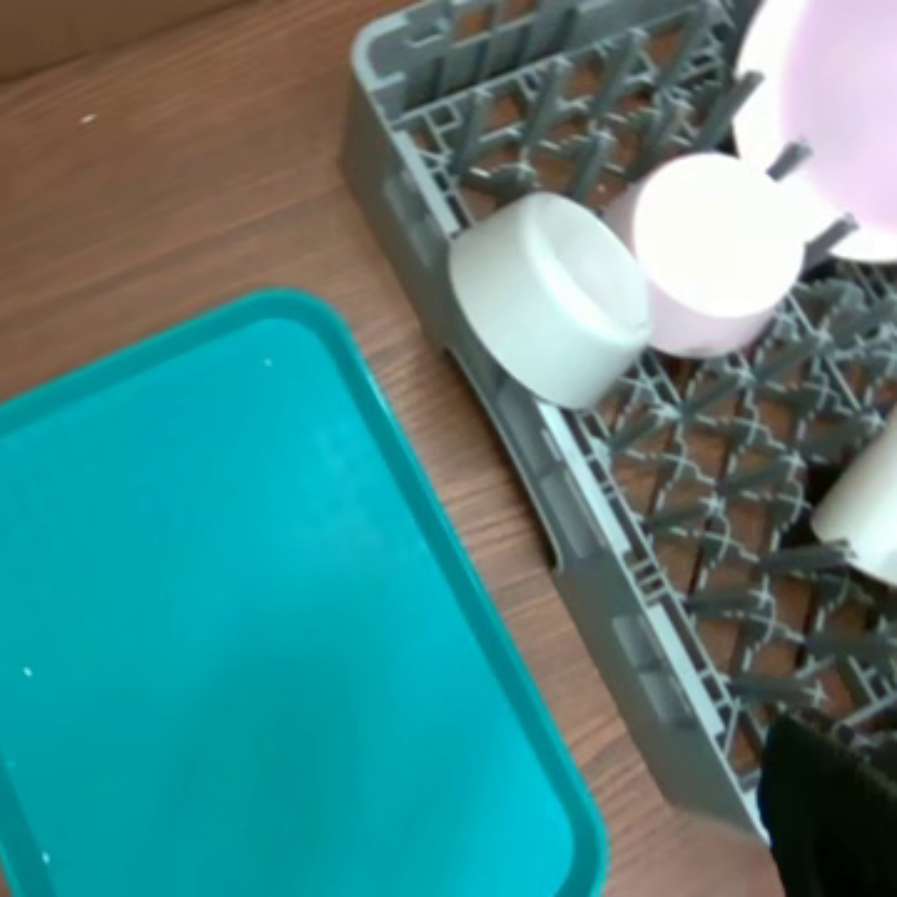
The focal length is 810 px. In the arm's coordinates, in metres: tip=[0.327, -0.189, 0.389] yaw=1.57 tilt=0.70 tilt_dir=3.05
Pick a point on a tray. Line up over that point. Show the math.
Tray: pixel (195, 596)
Where the gripper would land: (321, 667)
Gap right in the image: about -0.076 m
Gap up in the image: about 0.040 m
Image right, in the arm's axes = (cos(yaw), sin(yaw)) = (cos(1.57), sin(1.57)) = (0.001, 1.000)
Image up, in the arm's axes = (-sin(yaw), cos(yaw)) = (-1.000, 0.001)
Move = gap right * image right + gap up * image up = -0.076 * (0.001, 1.000) + 0.040 * (-1.000, 0.001) = (-0.040, -0.076) m
New position = tip + move = (0.327, -0.189) + (-0.040, -0.076) = (0.287, -0.265) m
Length of the move = sqrt((-0.040)^2 + (-0.076)^2) = 0.086 m
Lined up to begin with (within 0.02 m)? 0.086 >= 0.02, so no
